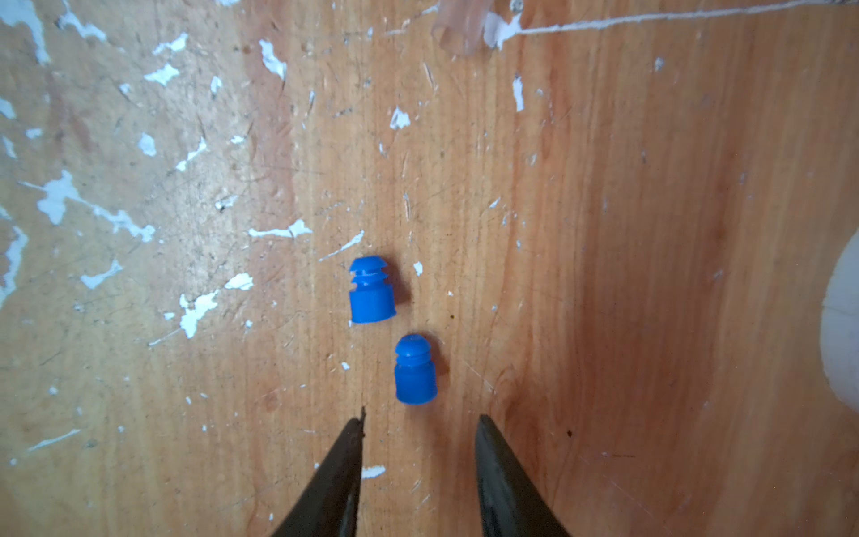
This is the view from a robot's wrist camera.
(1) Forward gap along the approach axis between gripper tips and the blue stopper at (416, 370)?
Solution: 2.1 centimetres
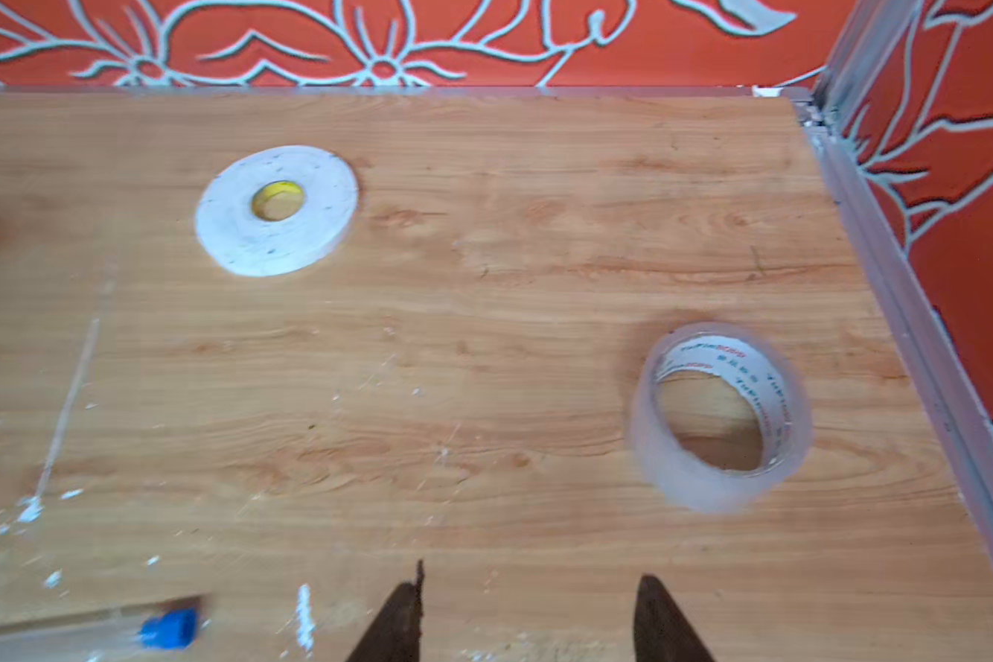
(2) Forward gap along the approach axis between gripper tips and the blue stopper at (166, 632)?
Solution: 9.2 centimetres
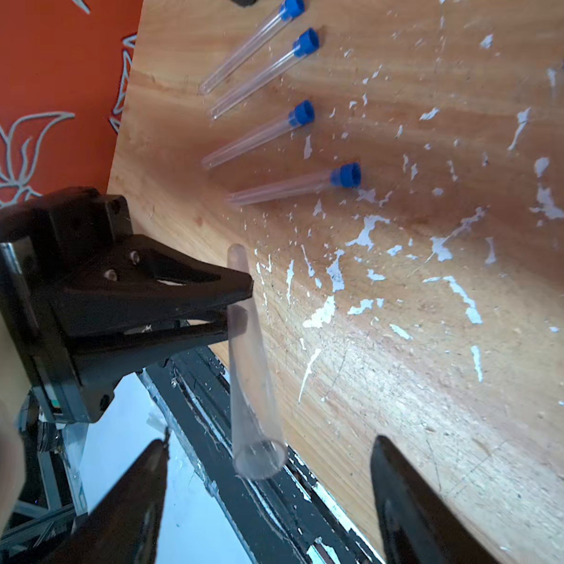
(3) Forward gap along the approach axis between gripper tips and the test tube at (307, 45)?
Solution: 26.5 centimetres
